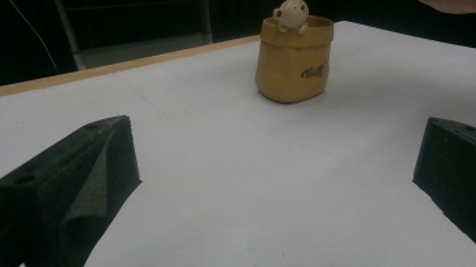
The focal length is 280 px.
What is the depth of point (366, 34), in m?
0.57
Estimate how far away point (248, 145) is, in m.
0.24
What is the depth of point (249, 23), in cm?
178.2
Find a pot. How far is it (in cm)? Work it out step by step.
Pixel: (295, 60)
Endpoints: (288, 102), (297, 30)
Size in pixels = sqrt((297 - 288)^2 + (102 - 30)^2) = 73 px
Real size: about 7.2 cm
Depth = focal length * real size / size in pixels = 280 * 7.2 / 73 = 27.6 cm
